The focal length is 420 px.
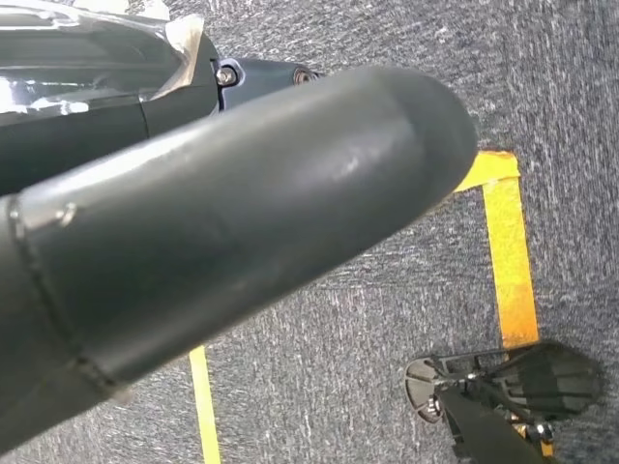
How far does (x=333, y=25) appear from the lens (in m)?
0.662

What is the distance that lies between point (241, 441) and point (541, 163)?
0.693 metres

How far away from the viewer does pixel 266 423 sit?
29.88 inches

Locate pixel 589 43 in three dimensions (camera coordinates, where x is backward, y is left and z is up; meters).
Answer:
(-0.533, -0.347, 0.234)

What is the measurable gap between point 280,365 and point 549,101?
0.577m

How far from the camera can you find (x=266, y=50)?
71.0cm

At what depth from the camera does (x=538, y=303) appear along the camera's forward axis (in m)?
0.569

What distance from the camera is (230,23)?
0.736 metres

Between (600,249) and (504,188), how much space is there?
0.445ft

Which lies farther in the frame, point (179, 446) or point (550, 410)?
point (179, 446)

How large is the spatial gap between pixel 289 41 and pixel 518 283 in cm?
51.5

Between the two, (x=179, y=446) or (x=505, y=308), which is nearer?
(x=505, y=308)

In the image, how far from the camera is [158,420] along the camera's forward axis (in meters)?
0.881

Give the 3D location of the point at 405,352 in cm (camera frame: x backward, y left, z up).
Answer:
(-64.5, -14.7, -18.5)

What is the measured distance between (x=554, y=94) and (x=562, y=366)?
0.352 meters

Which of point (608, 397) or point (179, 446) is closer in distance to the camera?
point (608, 397)

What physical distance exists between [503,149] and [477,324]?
24.6cm

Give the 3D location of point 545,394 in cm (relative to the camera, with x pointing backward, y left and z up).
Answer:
(-55.5, -30.9, -21.4)

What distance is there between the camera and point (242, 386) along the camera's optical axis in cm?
77.5

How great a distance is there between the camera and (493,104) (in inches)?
22.76

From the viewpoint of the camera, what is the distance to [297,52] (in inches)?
27.07
